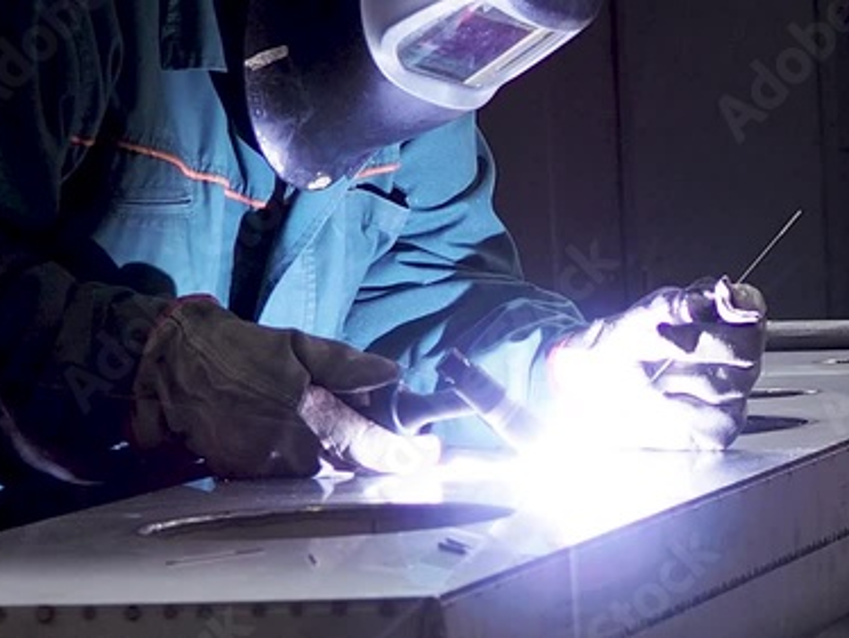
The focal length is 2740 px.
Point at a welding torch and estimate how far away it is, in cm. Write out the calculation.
Pixel: (455, 403)
Edge pixels: (355, 407), (536, 418)
Size in the image = √((536 − 355)² + (418 − 407)²) = 181 px
Physical size ≈ 15.5 cm
Distance from the camera = focal length × physical size / size in the image = 2740 × 15.5 / 181 = 234.6 cm
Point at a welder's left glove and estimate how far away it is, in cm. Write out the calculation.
Pixel: (663, 368)
Edge pixels: (552, 412), (763, 332)
Size in the image = √((763 − 552)² + (412 − 332)²) = 226 px
Physical size ≈ 20.1 cm
Distance from the camera = focal length × physical size / size in the image = 2740 × 20.1 / 226 = 243.7 cm
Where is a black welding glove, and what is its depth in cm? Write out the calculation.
Pixel: (264, 398)
Edge pixels: (141, 366), (439, 446)
Size in the image = √((439 − 141)² + (446 − 366)²) = 309 px
Physical size ≈ 25.3 cm
Distance from the camera = focal length × physical size / size in the image = 2740 × 25.3 / 309 = 224.3 cm
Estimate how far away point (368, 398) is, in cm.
229.2
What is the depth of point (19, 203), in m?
2.32
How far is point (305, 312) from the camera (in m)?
2.77
